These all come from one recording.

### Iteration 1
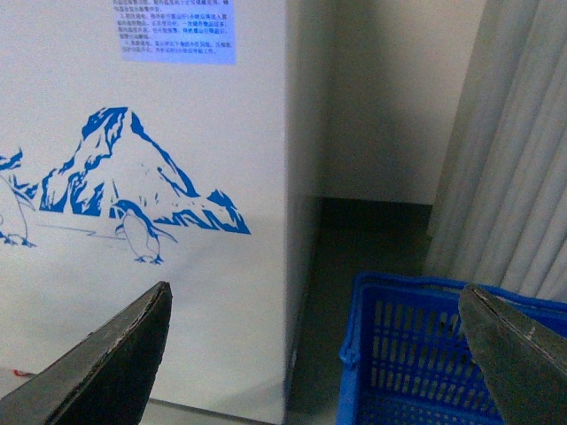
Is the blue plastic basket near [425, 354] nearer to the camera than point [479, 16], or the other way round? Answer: The blue plastic basket near [425, 354]

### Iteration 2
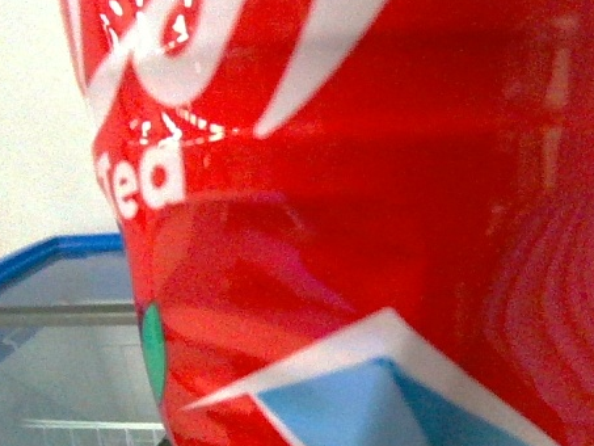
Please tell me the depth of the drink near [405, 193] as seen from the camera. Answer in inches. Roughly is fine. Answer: 2 inches
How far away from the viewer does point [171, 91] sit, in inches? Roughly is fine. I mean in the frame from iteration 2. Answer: 2 inches
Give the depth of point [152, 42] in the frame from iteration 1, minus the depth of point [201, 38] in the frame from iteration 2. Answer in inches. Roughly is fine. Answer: 8 inches
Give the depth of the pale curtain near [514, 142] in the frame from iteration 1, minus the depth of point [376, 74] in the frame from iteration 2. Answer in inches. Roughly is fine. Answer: 20 inches
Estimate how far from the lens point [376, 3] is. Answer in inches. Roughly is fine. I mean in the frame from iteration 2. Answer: 2 inches
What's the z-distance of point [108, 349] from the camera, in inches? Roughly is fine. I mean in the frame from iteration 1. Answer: 3 inches
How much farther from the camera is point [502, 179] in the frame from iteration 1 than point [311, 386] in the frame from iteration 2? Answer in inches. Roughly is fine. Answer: 21 inches
